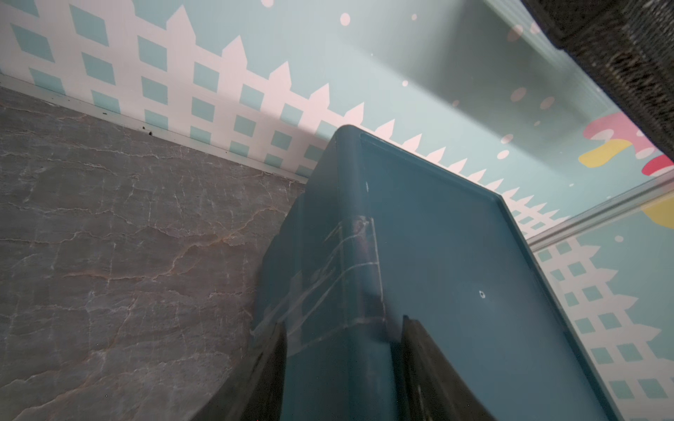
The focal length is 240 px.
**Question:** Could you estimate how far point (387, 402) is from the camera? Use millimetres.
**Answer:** About 75 mm.

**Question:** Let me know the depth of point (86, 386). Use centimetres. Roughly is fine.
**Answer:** About 19 cm.

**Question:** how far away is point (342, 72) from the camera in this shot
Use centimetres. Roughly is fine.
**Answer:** About 32 cm.

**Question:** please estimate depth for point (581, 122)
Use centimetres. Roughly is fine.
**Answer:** About 41 cm.

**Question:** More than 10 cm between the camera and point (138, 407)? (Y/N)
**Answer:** Y.

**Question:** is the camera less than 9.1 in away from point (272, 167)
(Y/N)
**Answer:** N.

